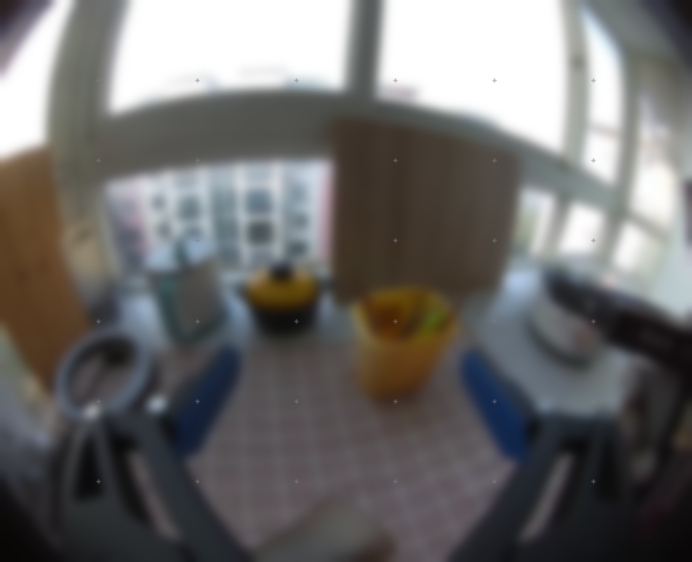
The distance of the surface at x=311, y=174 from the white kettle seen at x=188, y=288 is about 15 inches.
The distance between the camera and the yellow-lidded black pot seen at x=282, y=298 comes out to 19 inches.
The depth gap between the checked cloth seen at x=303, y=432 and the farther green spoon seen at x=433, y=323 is 2 inches.
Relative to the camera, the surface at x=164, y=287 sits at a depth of 15 inches.
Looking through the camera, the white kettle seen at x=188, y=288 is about 17 inches away.
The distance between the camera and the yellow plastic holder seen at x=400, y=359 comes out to 13 inches.
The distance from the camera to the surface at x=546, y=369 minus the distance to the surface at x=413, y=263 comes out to -8 inches.
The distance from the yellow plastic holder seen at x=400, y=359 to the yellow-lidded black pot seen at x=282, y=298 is 10 inches.
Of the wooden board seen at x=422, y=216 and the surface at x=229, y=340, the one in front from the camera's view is the surface at x=229, y=340.
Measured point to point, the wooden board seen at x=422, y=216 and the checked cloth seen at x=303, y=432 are 20 inches apart.
